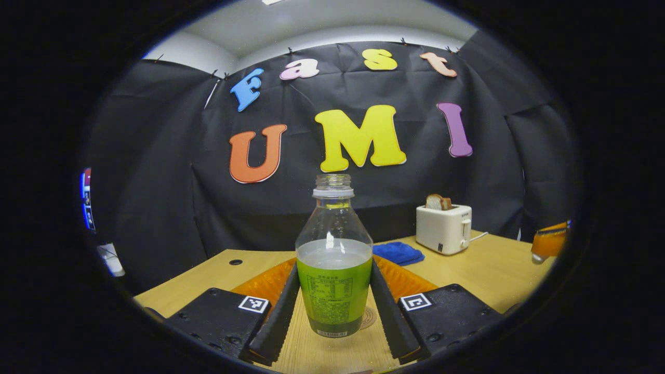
Work out which of pixel (389, 259) and pixel (279, 152) is closer to the camera.
pixel (389, 259)
Work out which of pixel (468, 208) and pixel (407, 195) is closer to the camera.
pixel (468, 208)
Work out which of pixel (393, 279) and pixel (243, 115) is closer to the camera.
pixel (393, 279)
Estimate depth: pixel (233, 188). [meters] Roughly is fine.
0.61
Please give distance of pixel (393, 279) from pixel (407, 195). [meters] Roughly is fine.
0.53
How distant is pixel (389, 259) from pixel (279, 152), in meters? Roughly is fine.
0.57
